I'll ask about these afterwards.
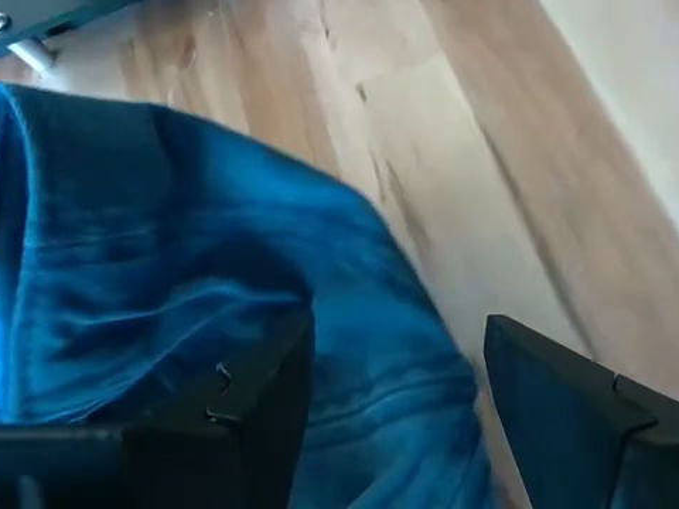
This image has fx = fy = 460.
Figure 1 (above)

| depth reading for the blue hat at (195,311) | 15.4 cm |
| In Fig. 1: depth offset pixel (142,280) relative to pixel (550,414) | 6.3 cm |
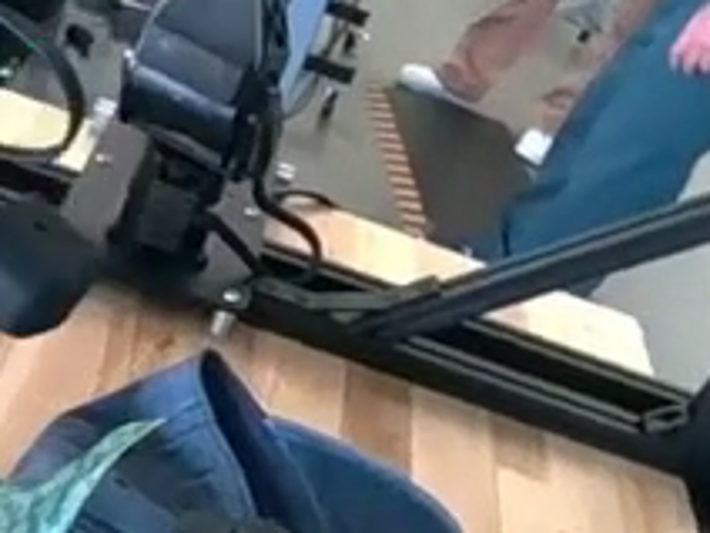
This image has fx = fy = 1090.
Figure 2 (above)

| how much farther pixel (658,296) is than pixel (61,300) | 259.6 cm |
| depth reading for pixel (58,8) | 36.4 cm |
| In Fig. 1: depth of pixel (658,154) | 14.8 cm |
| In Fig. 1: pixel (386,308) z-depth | 14.4 cm |
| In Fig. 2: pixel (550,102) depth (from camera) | 382.4 cm |
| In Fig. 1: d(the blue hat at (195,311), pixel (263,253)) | 2.9 cm |
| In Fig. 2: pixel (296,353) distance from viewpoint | 67.0 cm |
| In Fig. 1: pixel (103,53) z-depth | 23.7 cm |
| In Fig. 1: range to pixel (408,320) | 14.2 cm |
